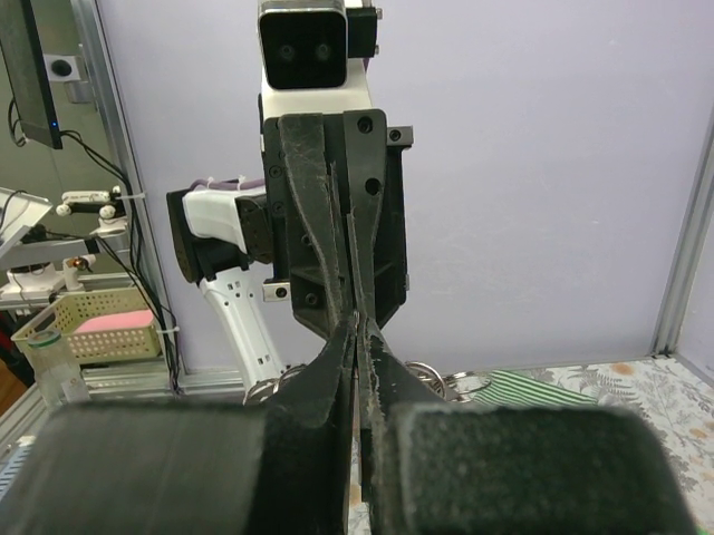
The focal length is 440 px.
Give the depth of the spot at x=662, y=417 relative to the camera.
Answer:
About 72.2 cm.
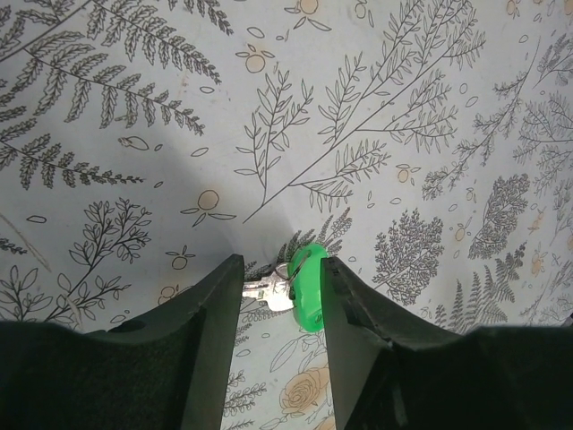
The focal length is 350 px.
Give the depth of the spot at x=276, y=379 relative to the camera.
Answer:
About 17.9 cm.
